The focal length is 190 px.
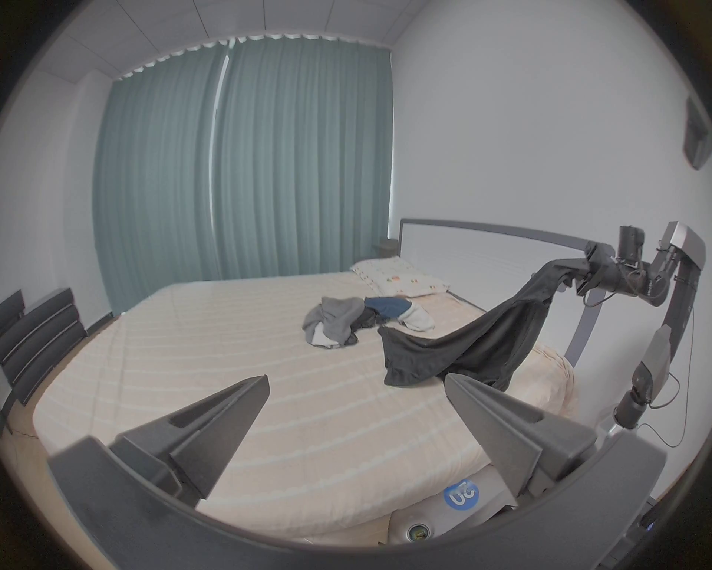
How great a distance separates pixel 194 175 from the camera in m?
1.250

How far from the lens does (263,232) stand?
63.35 inches

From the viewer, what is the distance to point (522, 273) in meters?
0.645

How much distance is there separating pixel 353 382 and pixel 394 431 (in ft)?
0.586

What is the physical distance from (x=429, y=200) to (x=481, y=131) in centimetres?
58.0

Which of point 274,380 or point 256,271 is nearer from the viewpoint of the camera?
point 274,380

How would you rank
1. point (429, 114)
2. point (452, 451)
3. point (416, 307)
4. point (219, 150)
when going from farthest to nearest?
point (219, 150)
point (429, 114)
point (416, 307)
point (452, 451)

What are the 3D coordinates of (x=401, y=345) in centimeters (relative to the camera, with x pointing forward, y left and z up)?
(63.7, -16.2, -21.0)

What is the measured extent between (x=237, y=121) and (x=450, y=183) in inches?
71.57

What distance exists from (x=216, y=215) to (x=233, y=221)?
0.547ft

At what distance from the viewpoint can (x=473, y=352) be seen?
16.75 inches

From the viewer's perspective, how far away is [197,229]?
1.401 metres

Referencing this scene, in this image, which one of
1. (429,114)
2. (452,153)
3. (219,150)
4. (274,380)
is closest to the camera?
(274,380)

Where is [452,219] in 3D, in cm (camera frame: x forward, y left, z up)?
(105.4, -58.8, 39.3)

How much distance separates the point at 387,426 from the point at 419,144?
169.8cm

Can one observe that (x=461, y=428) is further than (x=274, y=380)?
No

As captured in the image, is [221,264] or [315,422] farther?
[221,264]

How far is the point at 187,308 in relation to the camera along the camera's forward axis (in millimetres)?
858

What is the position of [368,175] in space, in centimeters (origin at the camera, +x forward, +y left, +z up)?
(171.7, -13.2, 105.6)

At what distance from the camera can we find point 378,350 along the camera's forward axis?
64.4 cm

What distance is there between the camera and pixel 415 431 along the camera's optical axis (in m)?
0.355

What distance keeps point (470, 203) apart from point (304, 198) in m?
1.334

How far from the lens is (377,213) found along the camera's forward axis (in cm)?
188.3
